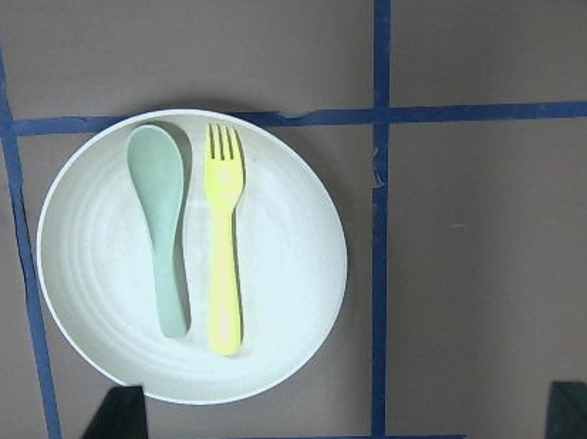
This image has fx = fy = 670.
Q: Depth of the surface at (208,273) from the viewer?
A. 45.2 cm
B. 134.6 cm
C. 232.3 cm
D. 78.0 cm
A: A. 45.2 cm
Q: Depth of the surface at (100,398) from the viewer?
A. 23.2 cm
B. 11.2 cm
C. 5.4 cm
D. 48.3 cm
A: D. 48.3 cm
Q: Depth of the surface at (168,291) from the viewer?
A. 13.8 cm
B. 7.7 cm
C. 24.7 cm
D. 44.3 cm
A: D. 44.3 cm
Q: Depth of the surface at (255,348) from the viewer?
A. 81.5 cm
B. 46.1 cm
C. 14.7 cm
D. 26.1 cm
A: B. 46.1 cm
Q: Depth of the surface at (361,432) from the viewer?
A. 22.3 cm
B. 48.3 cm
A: B. 48.3 cm
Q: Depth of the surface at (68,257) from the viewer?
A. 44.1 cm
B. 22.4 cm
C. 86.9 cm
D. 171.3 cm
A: A. 44.1 cm
